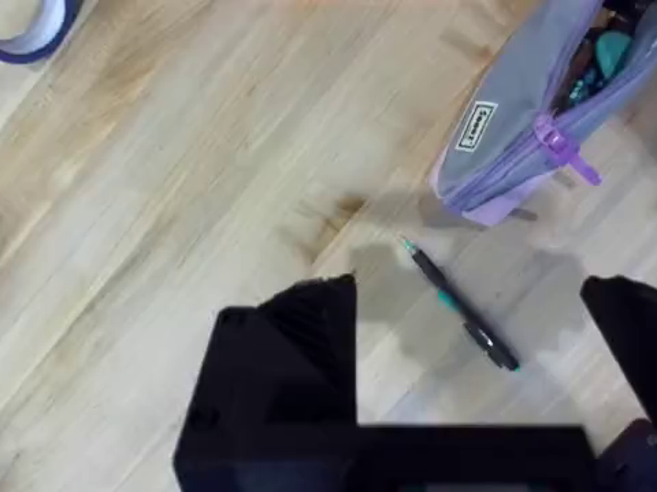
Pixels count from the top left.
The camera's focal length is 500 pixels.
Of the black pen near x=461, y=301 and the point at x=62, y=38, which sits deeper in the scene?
The point at x=62, y=38
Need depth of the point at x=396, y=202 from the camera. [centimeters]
~43.3 cm
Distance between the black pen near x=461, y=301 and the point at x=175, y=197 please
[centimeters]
~27.7 cm
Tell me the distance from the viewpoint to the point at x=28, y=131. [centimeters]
~50.3 cm
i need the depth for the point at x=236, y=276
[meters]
~0.462 m
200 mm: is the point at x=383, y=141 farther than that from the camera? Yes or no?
Yes
